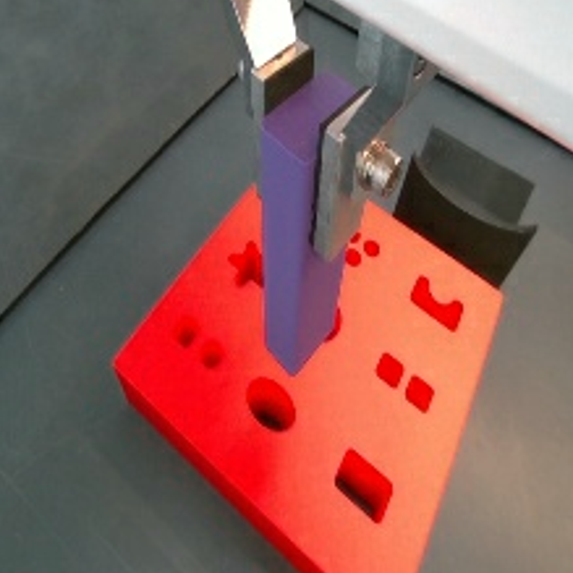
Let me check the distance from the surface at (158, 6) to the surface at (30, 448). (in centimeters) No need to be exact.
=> 36 cm or so.
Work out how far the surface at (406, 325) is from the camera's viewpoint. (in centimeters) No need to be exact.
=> Close to 33 cm.
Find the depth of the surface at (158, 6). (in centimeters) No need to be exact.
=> That's 45 cm.
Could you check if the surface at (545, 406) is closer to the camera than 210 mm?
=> No
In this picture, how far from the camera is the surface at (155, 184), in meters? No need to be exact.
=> I'd say 0.44 m.
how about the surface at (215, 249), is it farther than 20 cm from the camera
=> Yes
